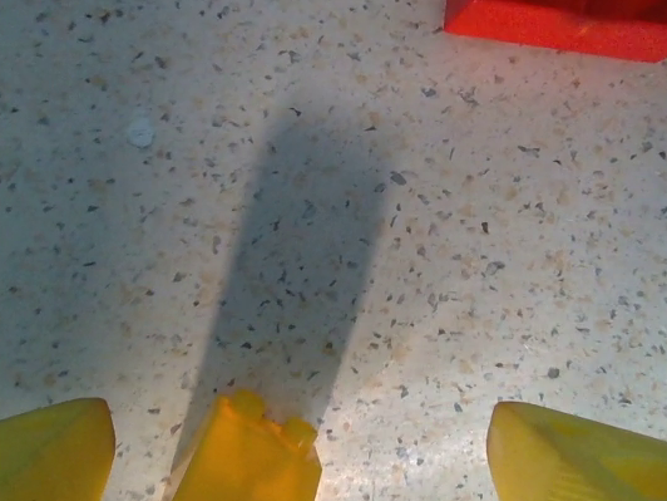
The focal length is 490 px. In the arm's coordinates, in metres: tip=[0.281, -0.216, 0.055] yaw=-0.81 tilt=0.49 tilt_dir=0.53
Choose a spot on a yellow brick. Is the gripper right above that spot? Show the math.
Yellow brick: at (245, 487)
Spot straight below the gripper: (280, 371)
Gap right in the picture ~ -0.009 m
Gap up in the picture ~ -0.020 m
Picture right, in the arm's axes = (cos(yaw), sin(yaw)) = (cos(-0.81), sin(-0.81)) = (0.689, -0.724)
Picture up, in the arm's axes = (-sin(yaw), cos(yaw)) = (0.724, 0.689)
Move = gap right * picture right + gap up * picture up = -0.009 * (0.689, -0.724) + (-0.020) * (0.724, 0.689) = (-0.021, -0.007) m
New position = tip + move = (0.281, -0.216) + (-0.021, -0.007) = (0.260, -0.223) m
Distance to move = sqrt((-0.021)**2 + (-0.007)**2) = 0.022 m
Lined up (within 0.02 m)? 0.022 >= 0.02, so no
